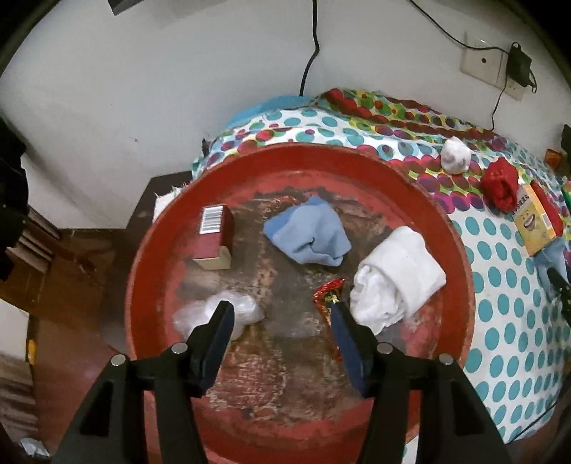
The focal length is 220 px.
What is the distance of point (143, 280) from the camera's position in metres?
0.202

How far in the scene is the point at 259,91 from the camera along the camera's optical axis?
32.5 cm

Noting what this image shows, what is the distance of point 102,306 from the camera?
0.399 meters

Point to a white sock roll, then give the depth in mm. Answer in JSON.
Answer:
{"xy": [396, 275], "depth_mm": 144}

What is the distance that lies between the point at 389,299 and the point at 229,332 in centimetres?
11.8

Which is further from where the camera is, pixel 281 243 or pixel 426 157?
pixel 426 157

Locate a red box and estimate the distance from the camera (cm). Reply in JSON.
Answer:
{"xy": [216, 236], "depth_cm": 20.4}

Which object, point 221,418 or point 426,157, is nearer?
point 221,418

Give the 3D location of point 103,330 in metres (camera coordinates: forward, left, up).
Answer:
(0.370, 0.433, -0.203)

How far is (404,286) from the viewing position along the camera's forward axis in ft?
0.462

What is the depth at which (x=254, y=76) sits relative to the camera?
0.980 ft

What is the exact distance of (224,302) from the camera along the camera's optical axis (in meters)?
0.115

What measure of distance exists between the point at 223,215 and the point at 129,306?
13.7 centimetres

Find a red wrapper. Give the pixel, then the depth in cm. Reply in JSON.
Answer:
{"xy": [328, 294], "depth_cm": 17.3}

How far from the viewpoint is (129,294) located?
18.1 centimetres

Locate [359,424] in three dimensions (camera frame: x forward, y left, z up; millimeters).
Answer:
(130, -65, -149)

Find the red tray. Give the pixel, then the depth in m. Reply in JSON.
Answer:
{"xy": [357, 168], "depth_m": 0.226}

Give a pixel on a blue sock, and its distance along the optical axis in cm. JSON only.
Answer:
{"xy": [309, 237], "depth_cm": 16.6}

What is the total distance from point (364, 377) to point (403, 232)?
13.3 centimetres

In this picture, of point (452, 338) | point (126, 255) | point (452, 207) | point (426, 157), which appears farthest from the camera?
point (126, 255)

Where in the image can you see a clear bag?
(244, 307)

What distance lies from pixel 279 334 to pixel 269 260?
72 mm

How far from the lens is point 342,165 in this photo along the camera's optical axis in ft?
0.767
